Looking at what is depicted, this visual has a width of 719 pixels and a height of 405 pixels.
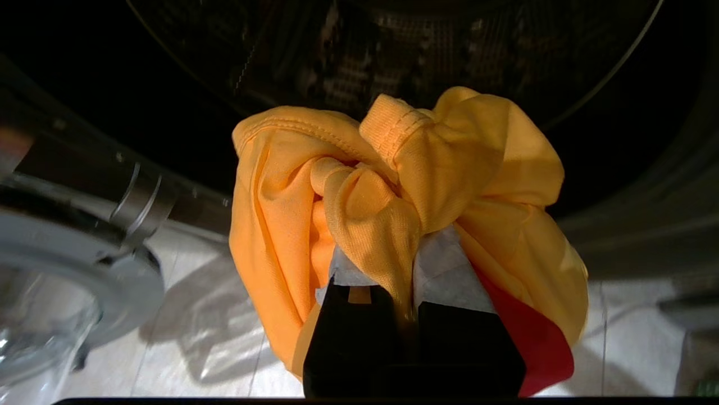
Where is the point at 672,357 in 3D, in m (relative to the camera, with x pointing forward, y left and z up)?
(0.586, -0.515, -0.257)

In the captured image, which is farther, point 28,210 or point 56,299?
point 56,299

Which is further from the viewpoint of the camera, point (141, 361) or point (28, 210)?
point (141, 361)

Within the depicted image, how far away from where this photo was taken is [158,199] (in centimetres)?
41.3

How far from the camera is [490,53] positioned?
1.794 feet

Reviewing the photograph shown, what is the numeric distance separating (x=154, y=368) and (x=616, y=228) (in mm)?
1045

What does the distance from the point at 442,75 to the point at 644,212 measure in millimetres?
382

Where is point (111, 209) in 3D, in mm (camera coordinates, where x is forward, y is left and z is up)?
(372, 258, -8)

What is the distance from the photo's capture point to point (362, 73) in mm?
624

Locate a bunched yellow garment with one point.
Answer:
(392,185)

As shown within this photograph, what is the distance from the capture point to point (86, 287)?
43.6 centimetres

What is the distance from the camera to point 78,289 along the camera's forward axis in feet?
1.42

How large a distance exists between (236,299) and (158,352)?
26.2cm

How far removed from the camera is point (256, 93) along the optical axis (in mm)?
482

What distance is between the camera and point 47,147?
0.33 m

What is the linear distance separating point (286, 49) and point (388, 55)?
17.9cm

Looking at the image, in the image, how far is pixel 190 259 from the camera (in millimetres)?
981

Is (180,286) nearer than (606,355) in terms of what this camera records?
No
